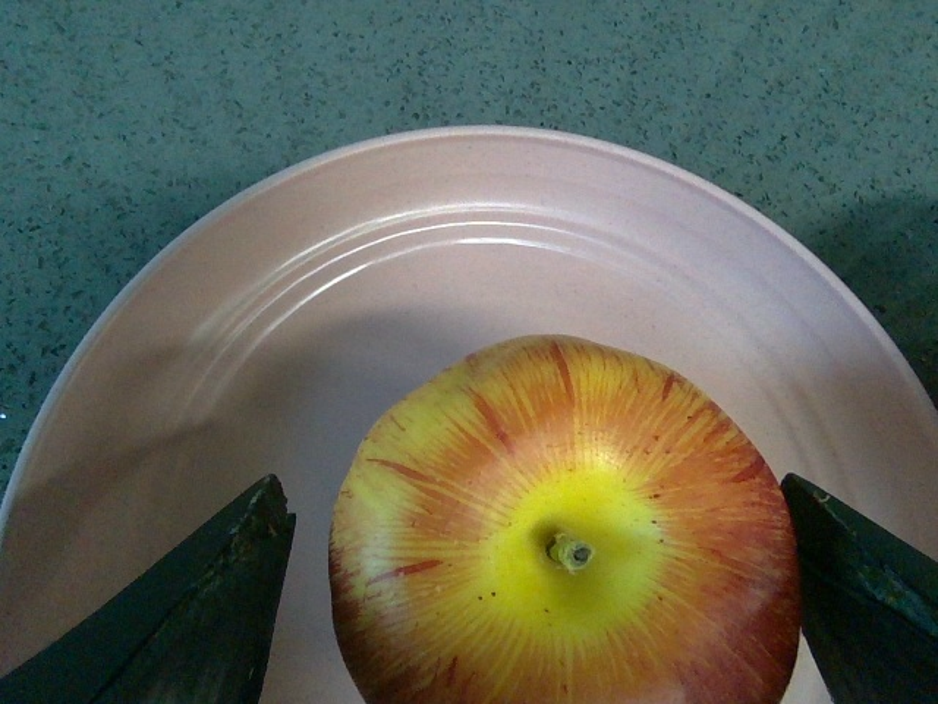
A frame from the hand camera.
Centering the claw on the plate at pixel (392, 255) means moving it 29mm left and 17mm up.
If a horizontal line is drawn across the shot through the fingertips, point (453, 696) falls below it.
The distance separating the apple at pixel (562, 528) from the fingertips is 24mm.
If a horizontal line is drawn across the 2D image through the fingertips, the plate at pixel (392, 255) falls above it.
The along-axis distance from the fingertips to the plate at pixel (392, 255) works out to 68mm.
